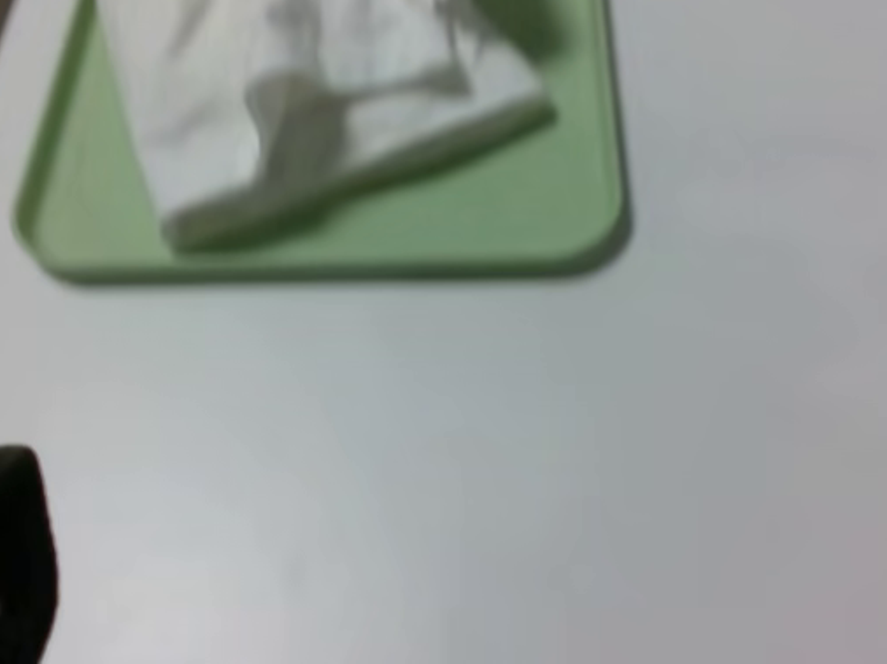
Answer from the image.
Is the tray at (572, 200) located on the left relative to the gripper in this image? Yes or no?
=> no
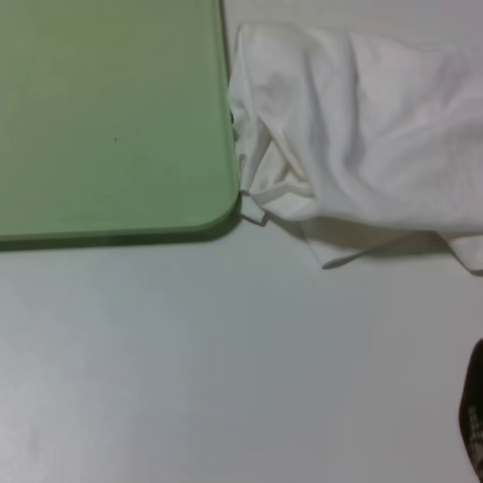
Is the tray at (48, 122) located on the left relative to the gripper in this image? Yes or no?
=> yes
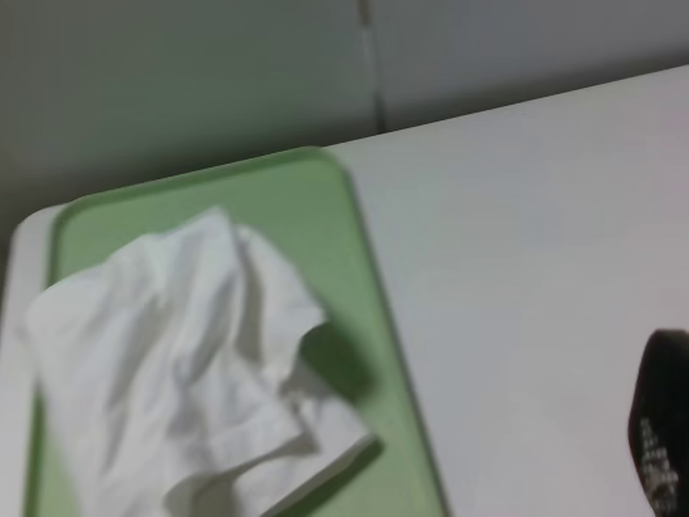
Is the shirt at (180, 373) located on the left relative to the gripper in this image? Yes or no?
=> yes
